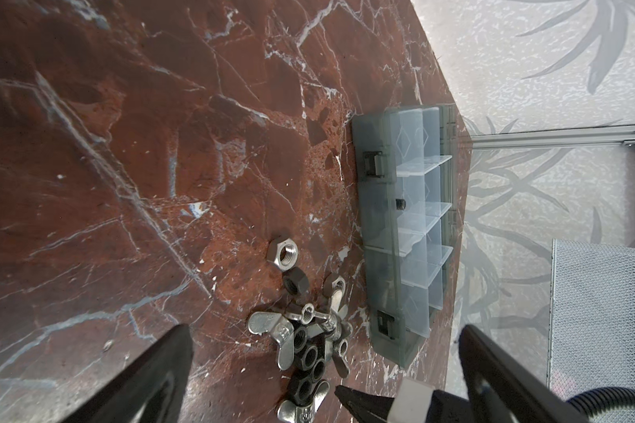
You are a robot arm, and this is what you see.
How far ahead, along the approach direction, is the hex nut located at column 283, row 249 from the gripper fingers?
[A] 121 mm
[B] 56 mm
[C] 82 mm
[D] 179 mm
A
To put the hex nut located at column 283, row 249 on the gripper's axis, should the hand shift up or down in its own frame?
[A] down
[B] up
A
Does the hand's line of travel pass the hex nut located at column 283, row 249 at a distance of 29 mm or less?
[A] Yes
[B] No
B
